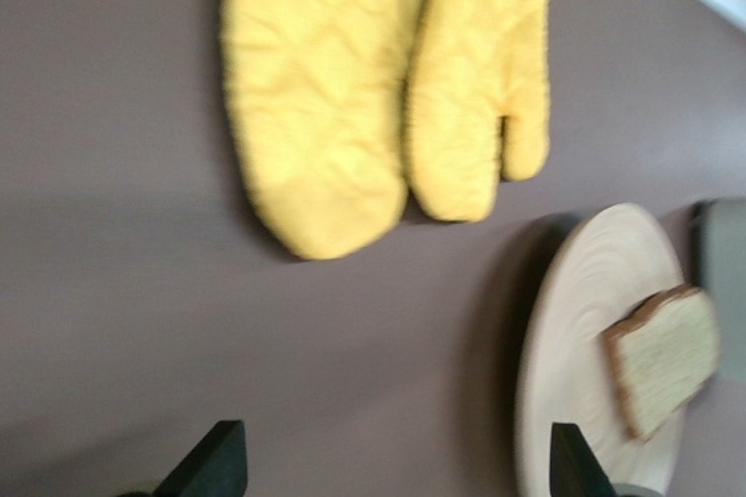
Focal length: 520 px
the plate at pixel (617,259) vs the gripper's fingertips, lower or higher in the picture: Higher.
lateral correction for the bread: Right.
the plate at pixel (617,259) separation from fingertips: 34.0 centimetres.
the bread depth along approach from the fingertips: 30.9 centimetres.
